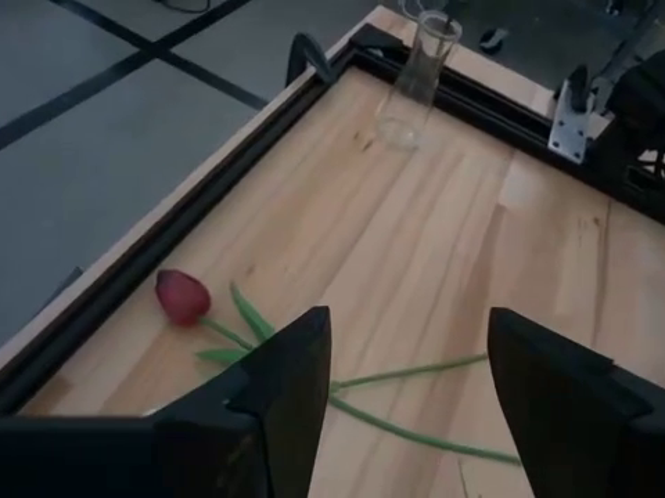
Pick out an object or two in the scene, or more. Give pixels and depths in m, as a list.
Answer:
- maroon tulip [182,296]: 0.348 m

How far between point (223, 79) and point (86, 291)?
1.705 metres

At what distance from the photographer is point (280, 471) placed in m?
0.067

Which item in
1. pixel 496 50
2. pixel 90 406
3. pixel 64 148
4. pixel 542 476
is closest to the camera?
pixel 542 476

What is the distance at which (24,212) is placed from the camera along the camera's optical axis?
137.8 cm

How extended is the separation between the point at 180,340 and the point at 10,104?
5.437 feet

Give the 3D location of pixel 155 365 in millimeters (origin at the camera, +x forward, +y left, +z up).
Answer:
(341, 129, -86)

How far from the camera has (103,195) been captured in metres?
1.455

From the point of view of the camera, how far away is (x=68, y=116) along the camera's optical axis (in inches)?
63.37

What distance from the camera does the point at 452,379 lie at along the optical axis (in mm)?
376

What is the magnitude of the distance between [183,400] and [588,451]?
0.060 metres

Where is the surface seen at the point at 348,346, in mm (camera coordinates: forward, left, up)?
(377, -14, -82)

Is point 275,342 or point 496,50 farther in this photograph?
point 496,50

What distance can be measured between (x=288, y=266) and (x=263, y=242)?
0.109ft

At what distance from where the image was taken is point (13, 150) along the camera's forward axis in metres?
1.493

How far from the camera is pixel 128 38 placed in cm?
190.7

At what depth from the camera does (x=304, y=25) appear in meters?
2.215
